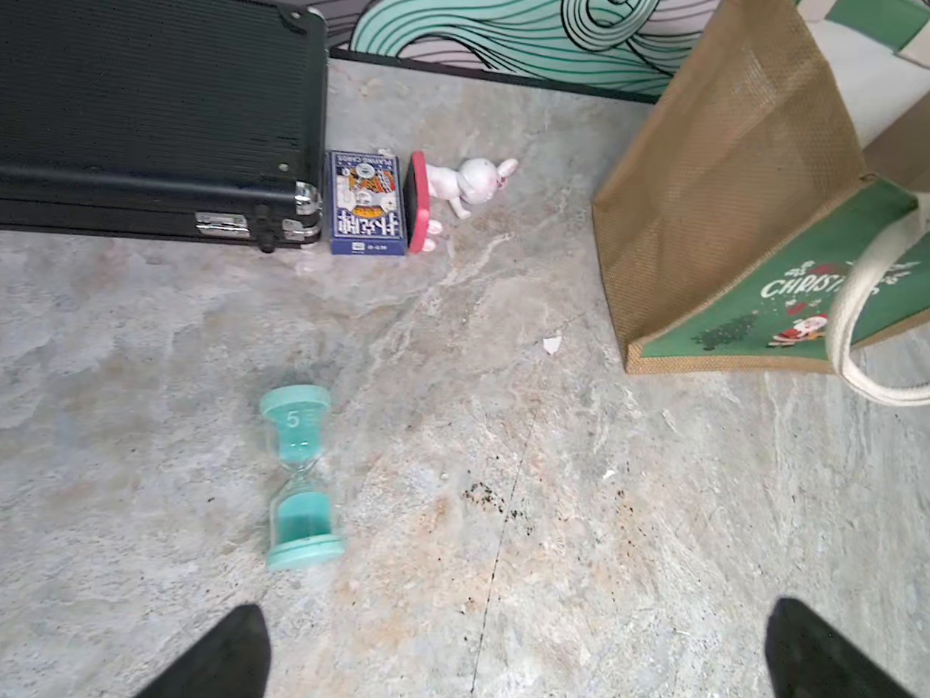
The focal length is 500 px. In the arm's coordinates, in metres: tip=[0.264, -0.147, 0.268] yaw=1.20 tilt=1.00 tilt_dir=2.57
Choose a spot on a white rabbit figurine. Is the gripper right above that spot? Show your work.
White rabbit figurine: pixel (469, 184)
Going straight down, the gripper lands at: (393, 624)
Offset right in the picture ≈ 0.026 m
Offset up in the picture ≈ 0.318 m
Picture right, in the arm's axes = (cos(yaw), sin(yaw)) = (cos(1.20), sin(1.20)) = (0.362, 0.932)
Picture up, in the arm's axes = (-sin(yaw), cos(yaw)) = (-0.932, 0.362)
Move = offset right × picture right + offset up × picture up = 0.026 × (0.362, 0.932) + 0.318 × (-0.932, 0.362) = (-0.287, 0.139) m
Target = tip + move = (0.264, -0.147) + (-0.287, 0.139) = (-0.023, -0.008) m
Length of the move = √((-0.287)² + 0.139²) = 0.319 m
Lined up (within 0.02 m)? 0.319 ≥ 0.02, so no
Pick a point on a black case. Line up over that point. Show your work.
Black case: pixel (49, 94)
Going straight down, the gripper lands at: (393, 624)
Offset right in the picture ≈ -0.262 m
Offset up in the picture ≈ 0.288 m
Picture right, in the arm's axes = (cos(yaw), sin(yaw)) = (cos(1.20), sin(1.20)) = (0.362, 0.932)
Picture up, in the arm's axes = (-sin(yaw), cos(yaw)) = (-0.932, 0.362)
Move = offset right × picture right + offset up × picture up = -0.262 × (0.362, 0.932) + 0.288 × (-0.932, 0.362) = (-0.363, -0.140) m
Target = tip + move = (0.264, -0.147) + (-0.363, -0.140) = (-0.099, -0.287) m
Length of the move = √((-0.363)² + (-0.140)²) = 0.389 m
Lined up before the move (within 0.02 m)? 0.389 ≥ 0.02, so no
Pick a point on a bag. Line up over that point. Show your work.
Bag: pixel (780, 245)
Going straight down, the gripper lands at: (393, 624)
Offset right in the picture ≈ 0.195 m
Offset up in the picture ≈ 0.188 m
Picture right, in the arm's axes = (cos(yaw), sin(yaw)) = (cos(1.20), sin(1.20)) = (0.362, 0.932)
Picture up, in the arm's axes = (-sin(yaw), cos(yaw)) = (-0.932, 0.362)
Move = offset right × picture right + offset up × picture up = 0.195 × (0.362, 0.932) + 0.188 × (-0.932, 0.362) = (-0.105, 0.250) m
Target = tip + move = (0.264, -0.147) + (-0.105, 0.250) = (0.159, 0.103) m
Length of the move = √((-0.105)² + 0.250²) = 0.271 m
Lined up before the move (within 0.02 m)? 0.271 ≥ 0.02, so no
